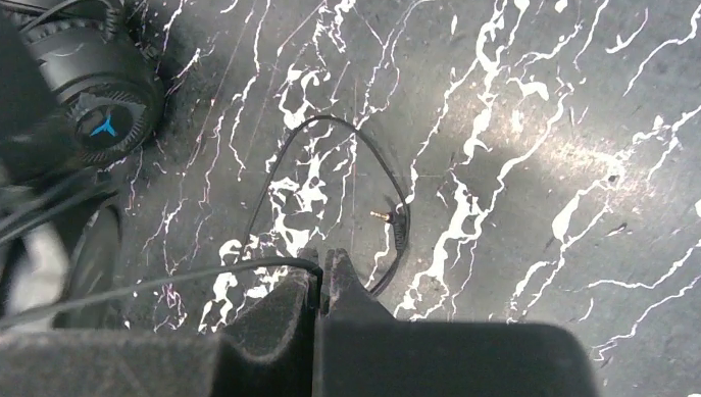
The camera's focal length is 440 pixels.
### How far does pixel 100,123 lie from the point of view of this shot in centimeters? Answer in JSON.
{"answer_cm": 28.0}

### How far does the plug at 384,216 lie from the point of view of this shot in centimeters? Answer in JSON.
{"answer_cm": 29.3}

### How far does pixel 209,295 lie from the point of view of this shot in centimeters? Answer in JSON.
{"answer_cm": 33.8}

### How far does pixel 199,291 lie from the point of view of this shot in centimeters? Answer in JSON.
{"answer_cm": 34.1}

